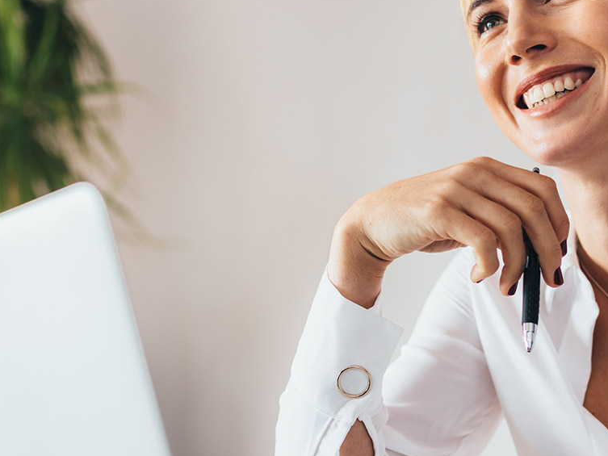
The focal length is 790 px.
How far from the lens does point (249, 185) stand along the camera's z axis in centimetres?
261

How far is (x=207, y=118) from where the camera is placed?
2714 mm

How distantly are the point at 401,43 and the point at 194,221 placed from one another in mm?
934

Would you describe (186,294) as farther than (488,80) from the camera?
Yes

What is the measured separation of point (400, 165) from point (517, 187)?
1646mm

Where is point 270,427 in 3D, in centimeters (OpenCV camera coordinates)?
(-10, 62, 249)

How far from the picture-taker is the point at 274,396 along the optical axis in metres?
2.50

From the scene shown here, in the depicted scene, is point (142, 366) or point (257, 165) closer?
point (142, 366)

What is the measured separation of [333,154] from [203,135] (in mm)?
519

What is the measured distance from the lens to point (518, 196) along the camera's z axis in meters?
0.67

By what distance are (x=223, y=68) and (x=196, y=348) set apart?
94cm

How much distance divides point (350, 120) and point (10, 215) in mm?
1836

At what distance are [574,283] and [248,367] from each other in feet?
5.71

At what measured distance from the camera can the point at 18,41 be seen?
2.29 m

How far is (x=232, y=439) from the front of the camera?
2.57 meters

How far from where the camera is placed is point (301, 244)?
2482 mm

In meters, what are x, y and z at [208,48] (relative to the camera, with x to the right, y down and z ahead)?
(-0.32, -0.61, 2.73)

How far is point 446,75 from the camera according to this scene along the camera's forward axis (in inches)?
87.9

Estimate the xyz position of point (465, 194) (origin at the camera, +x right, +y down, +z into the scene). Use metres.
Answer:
(0.14, -0.03, 0.69)

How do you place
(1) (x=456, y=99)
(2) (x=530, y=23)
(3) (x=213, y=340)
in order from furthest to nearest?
(3) (x=213, y=340)
(1) (x=456, y=99)
(2) (x=530, y=23)

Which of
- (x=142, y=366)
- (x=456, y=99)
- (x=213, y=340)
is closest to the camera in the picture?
(x=142, y=366)

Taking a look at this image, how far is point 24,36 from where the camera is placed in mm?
2458

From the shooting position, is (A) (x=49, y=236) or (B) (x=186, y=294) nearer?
(A) (x=49, y=236)
